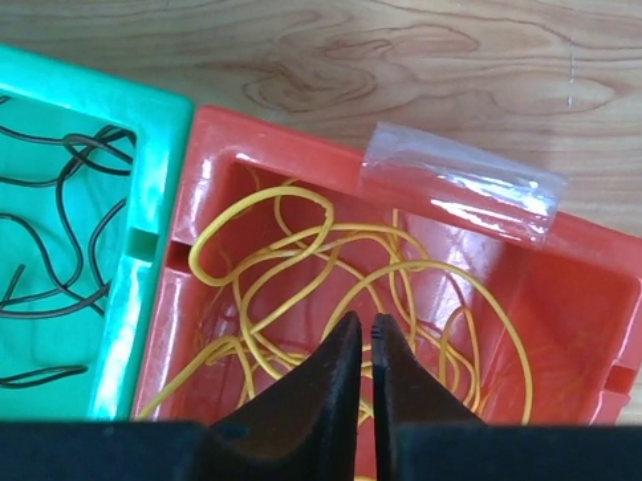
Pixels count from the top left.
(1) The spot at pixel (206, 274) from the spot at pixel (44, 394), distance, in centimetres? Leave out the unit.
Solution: 13.4
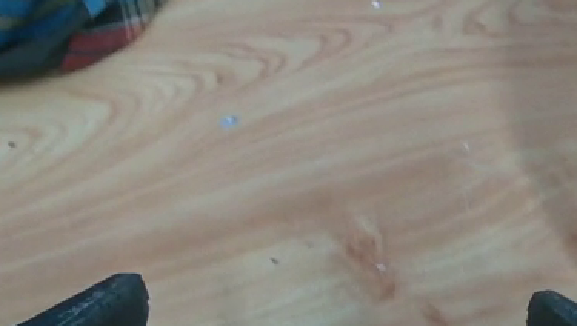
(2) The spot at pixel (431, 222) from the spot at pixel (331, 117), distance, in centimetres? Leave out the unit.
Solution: 5.8
